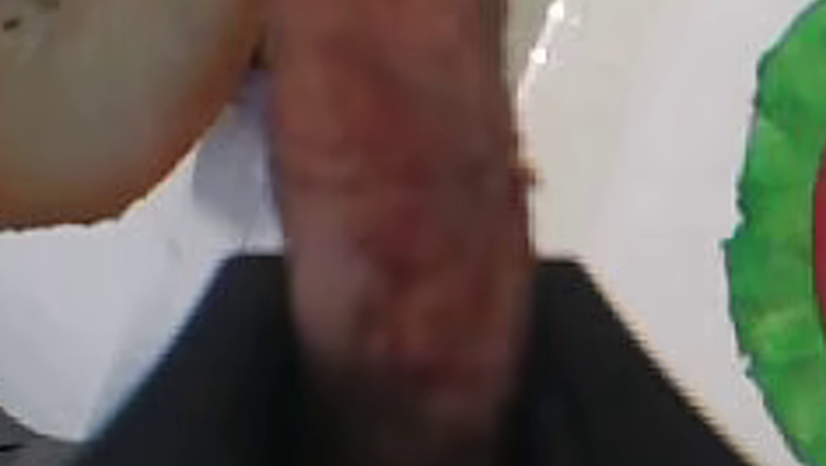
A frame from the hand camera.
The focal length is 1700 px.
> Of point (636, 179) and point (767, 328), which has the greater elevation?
point (767, 328)
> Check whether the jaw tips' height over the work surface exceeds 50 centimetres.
no
